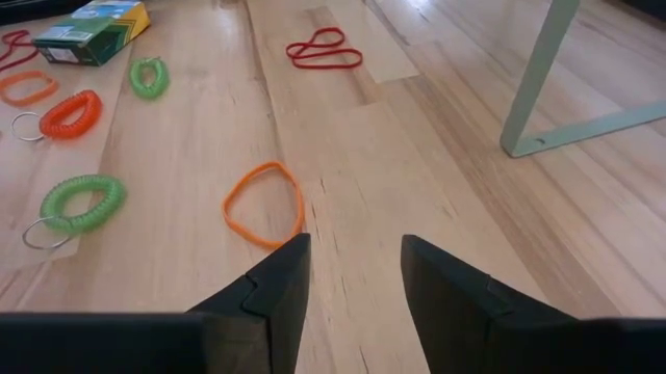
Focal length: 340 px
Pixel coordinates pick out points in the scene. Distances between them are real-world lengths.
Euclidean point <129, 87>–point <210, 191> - 18 centimeters.
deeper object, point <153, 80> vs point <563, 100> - Point <153, 80>.
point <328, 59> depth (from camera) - 33 centimeters.
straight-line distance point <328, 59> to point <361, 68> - 4 centimeters.
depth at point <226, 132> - 27 centimeters.
